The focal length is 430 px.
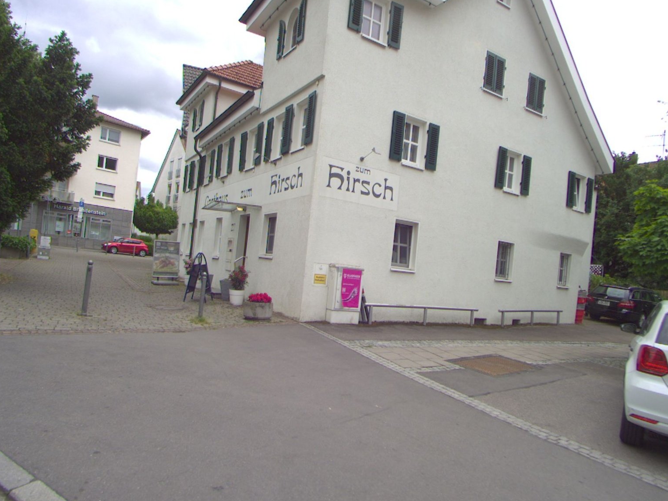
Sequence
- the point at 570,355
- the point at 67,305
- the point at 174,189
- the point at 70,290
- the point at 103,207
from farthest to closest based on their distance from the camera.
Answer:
the point at 174,189
the point at 103,207
the point at 70,290
the point at 570,355
the point at 67,305

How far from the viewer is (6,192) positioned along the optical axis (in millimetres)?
8881

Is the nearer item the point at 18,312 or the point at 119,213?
the point at 18,312

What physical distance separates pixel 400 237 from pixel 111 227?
125 feet

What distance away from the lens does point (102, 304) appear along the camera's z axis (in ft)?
29.3

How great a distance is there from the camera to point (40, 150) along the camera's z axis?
9070mm

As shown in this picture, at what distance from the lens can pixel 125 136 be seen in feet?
138

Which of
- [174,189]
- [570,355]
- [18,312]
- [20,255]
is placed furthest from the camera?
[174,189]

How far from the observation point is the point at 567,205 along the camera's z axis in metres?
14.1

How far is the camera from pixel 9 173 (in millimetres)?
9527

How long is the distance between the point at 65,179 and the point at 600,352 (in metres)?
13.0

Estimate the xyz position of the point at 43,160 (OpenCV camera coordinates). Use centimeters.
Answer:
(-611, -180, 918)

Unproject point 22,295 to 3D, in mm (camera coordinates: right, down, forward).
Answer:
(-6088, 850, 8464)

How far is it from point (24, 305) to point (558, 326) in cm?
1408

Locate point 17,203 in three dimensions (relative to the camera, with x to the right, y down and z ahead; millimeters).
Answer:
(-6883, -970, 9484)

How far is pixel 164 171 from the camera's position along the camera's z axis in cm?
5596

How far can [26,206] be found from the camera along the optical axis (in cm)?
1063

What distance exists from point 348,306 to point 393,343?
1765 mm

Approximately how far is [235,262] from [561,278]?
428 inches

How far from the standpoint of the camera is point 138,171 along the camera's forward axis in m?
43.1

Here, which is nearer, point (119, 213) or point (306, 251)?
point (306, 251)

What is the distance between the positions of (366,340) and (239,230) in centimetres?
673

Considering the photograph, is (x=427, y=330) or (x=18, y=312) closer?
(x=18, y=312)
